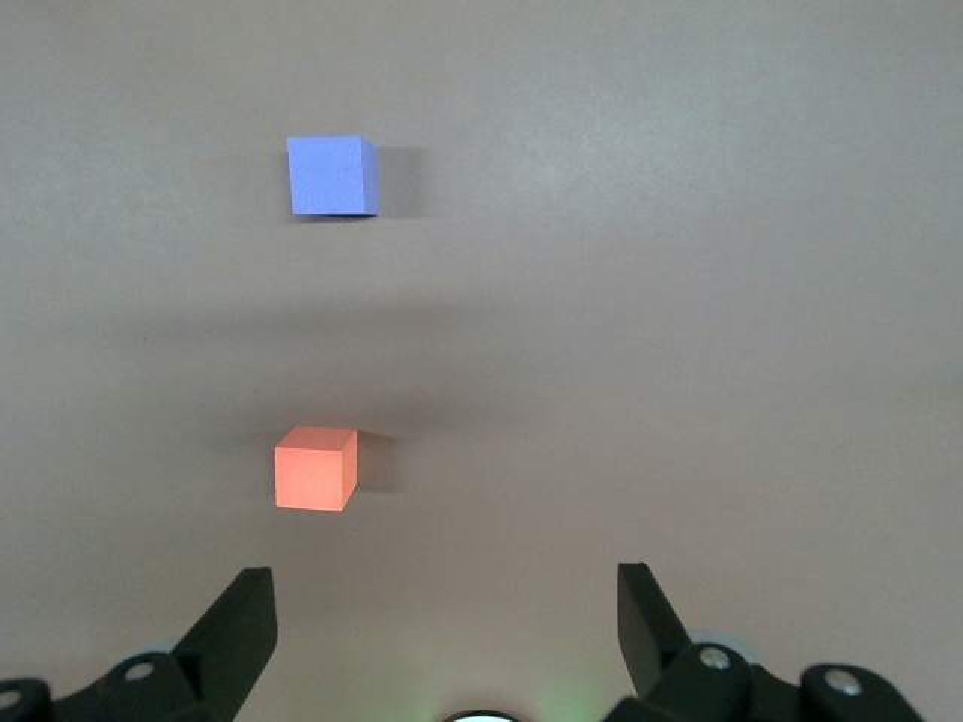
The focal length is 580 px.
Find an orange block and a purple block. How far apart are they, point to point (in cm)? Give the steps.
Orange block: pixel (315, 467), depth ~ 53.4 cm
Purple block: pixel (330, 175), depth ~ 46.6 cm
Gap in the image plane ~ 24.8 cm
Depth gap = 53.4 - 46.6 = 6.8 cm
Straight-line distance = sqrt(gap in the image plane**2 + depth gap**2) = sqrt(24.8**2 + 6.8**2) = 25.7 cm
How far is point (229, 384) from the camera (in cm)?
57.9
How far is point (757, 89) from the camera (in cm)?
50.0
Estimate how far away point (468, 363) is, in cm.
56.8
